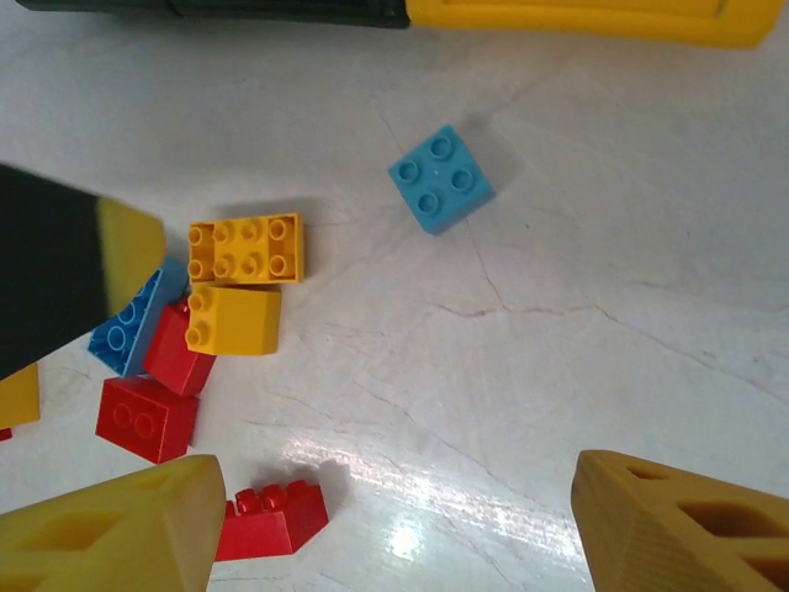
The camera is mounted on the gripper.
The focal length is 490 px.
Suppose a robot must pull the yellow lego at pixel x=234, y=321, not push it, so it ends up further off-centre in the image. Which side of the yellow lego at pixel x=234, y=321 should the gripper hold, left or right?
[A] right
[B] left
[B] left
Tallying items from right to left across the image, does the blue square lego at pixel x=439, y=179 get tallied before the red lego at pixel x=275, y=521?
[A] no
[B] yes
[B] yes
If the image is read out row by row starting from the top, is the red lego at pixel x=275, y=521 reached after the blue square lego at pixel x=439, y=179?
[A] no
[B] yes
[B] yes
Does nudging the yellow lego at pixel x=234, y=321 toward the left edge of the picture mean closing in on the blue square lego at pixel x=439, y=179 sideways?
[A] yes
[B] no
[B] no
